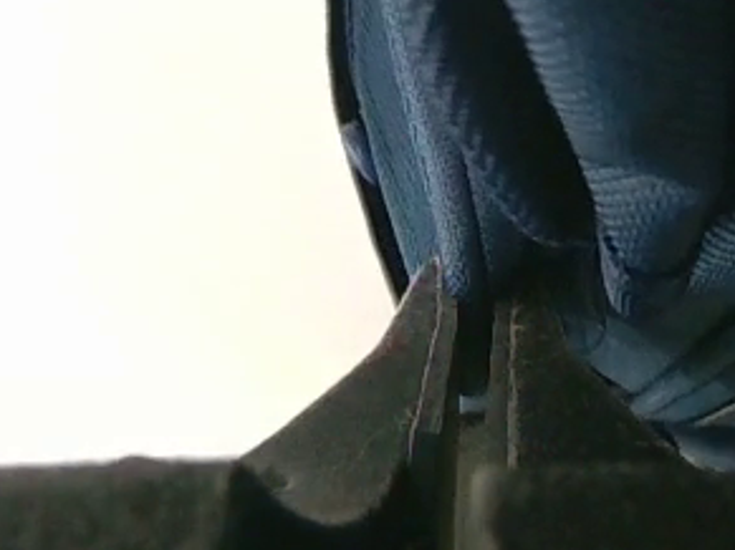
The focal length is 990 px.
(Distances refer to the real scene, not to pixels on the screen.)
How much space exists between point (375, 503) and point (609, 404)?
0.030m

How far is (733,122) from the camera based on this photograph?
3.88 inches

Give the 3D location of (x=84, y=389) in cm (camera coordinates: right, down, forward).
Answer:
(-15.8, 6.4, 60.8)

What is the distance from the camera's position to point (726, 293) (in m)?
0.121

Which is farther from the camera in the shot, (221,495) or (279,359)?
(279,359)

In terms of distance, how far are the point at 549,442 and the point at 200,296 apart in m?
0.526

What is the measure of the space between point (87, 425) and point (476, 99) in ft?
1.798

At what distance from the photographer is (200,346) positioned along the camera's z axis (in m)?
0.610

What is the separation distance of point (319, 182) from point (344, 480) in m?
0.511

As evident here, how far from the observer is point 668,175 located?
0.336 ft

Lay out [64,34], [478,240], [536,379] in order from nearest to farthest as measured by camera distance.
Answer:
[536,379] < [478,240] < [64,34]

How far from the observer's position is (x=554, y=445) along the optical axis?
0.083 m

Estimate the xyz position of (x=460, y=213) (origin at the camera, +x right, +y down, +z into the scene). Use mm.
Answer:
(12, -8, 125)

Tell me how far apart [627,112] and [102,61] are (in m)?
0.489

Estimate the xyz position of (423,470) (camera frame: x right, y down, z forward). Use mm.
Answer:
(5, 18, 92)

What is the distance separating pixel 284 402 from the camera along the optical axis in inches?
24.84

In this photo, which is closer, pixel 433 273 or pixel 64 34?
pixel 433 273

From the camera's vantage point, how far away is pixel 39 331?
59.2 cm

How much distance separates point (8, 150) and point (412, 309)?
0.476 m

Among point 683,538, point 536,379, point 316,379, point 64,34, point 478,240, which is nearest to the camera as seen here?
point 683,538

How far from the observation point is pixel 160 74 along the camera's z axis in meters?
0.550

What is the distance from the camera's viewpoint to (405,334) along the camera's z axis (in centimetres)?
11.6

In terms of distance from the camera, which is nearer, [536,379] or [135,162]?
[536,379]
